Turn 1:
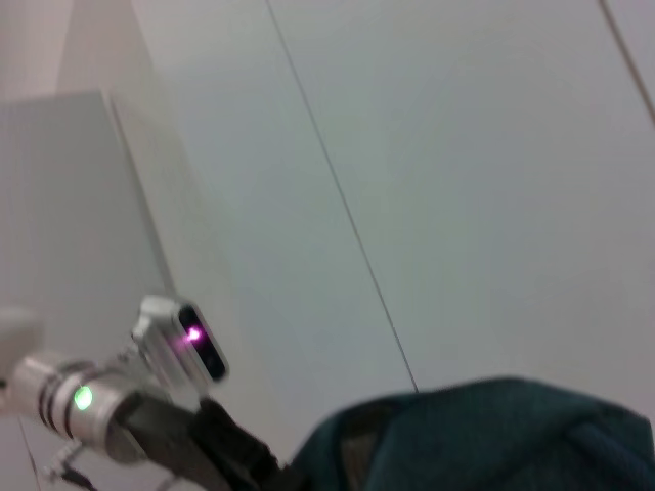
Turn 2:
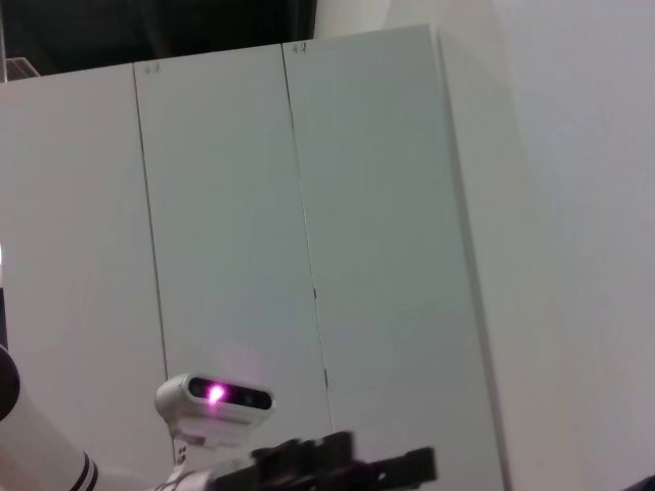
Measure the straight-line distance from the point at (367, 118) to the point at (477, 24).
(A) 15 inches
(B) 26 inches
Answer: (A) 15 inches
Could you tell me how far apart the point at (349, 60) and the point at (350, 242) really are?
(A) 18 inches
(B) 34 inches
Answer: (A) 18 inches
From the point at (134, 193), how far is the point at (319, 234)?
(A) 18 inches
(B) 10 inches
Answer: (A) 18 inches
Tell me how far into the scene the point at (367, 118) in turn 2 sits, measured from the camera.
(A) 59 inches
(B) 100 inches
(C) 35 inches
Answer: (A) 59 inches
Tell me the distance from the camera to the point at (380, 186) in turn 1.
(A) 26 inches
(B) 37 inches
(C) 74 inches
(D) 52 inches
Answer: (A) 26 inches
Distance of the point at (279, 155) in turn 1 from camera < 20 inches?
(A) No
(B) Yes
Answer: (A) No
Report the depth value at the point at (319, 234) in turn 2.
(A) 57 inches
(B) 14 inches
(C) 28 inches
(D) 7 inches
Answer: (A) 57 inches
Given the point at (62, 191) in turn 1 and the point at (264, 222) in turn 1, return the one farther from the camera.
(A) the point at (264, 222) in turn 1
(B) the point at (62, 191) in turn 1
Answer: (B) the point at (62, 191) in turn 1
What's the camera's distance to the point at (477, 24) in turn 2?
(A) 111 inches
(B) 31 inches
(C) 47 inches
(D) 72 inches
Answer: (C) 47 inches
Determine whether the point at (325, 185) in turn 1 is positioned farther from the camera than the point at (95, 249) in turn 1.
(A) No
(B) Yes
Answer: (A) No
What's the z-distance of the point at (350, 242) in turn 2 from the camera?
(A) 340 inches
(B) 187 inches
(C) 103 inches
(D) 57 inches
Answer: (D) 57 inches
